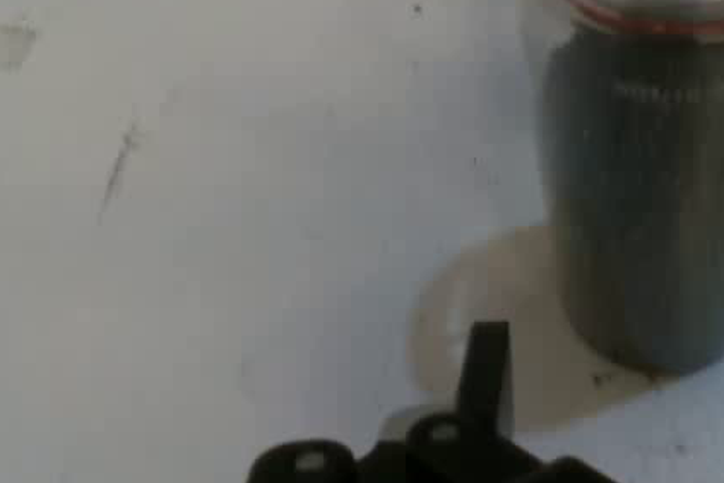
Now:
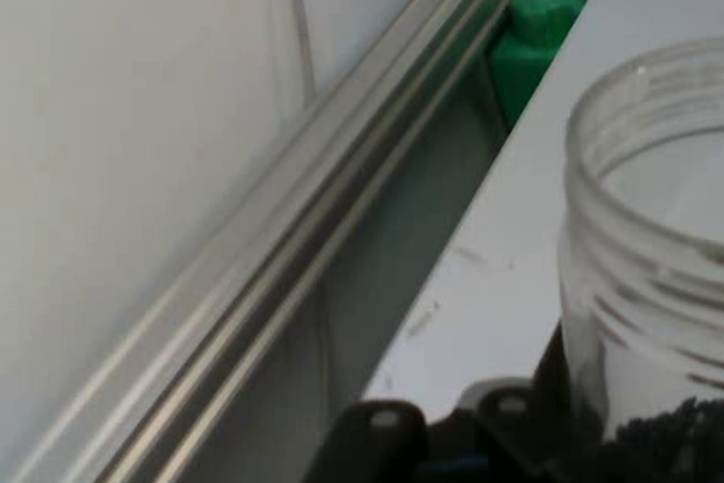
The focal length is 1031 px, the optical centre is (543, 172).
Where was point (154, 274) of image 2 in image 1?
out of view
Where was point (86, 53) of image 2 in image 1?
out of view
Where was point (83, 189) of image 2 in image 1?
out of view
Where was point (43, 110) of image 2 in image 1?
out of view
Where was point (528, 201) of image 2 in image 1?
out of view
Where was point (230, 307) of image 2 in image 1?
out of view
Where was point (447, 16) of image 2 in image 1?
out of view
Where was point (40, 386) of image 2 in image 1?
out of view
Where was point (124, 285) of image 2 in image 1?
out of view
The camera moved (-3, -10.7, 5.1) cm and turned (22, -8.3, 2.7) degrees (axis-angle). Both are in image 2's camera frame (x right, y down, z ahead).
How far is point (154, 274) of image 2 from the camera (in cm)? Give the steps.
In image 1: out of view, so can't triangulate
Depth ≈ 67.9 cm
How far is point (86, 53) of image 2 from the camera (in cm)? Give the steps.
In image 1: out of view, so can't triangulate
Depth ≈ 63.3 cm
